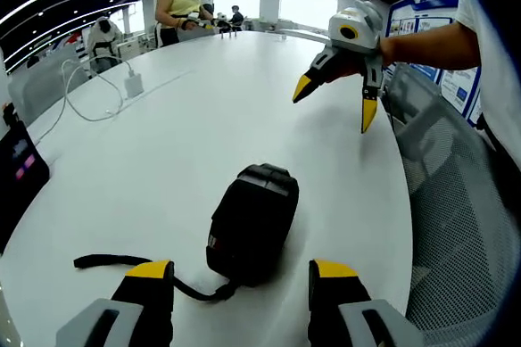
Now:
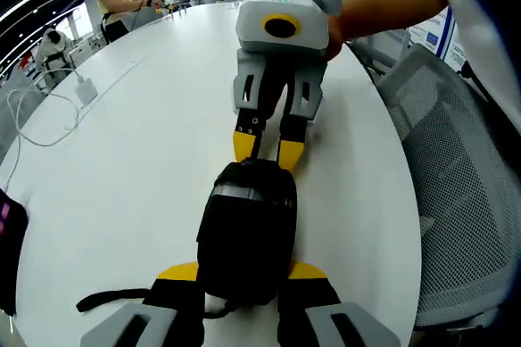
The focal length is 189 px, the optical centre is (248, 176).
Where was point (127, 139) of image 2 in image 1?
[165, 134]
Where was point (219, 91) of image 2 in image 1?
[255, 114]
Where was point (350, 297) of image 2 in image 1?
hidden
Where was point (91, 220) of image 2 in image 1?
[114, 192]
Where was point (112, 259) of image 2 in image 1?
[124, 227]
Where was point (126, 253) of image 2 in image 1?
[139, 226]
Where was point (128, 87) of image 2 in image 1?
[174, 92]
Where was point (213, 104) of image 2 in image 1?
[248, 124]
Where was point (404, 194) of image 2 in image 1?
[404, 232]
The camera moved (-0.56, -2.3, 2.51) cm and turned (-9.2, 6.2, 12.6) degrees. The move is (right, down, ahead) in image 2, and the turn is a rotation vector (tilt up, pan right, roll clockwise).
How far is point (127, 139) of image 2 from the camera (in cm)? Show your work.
Match in image 1: (165, 134)
Lens distortion: too large to triangulate
Depth ≈ 22.6 cm
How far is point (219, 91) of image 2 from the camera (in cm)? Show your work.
Match in image 1: (255, 114)
Lens distortion: too large to triangulate
Depth ≈ 27.6 cm
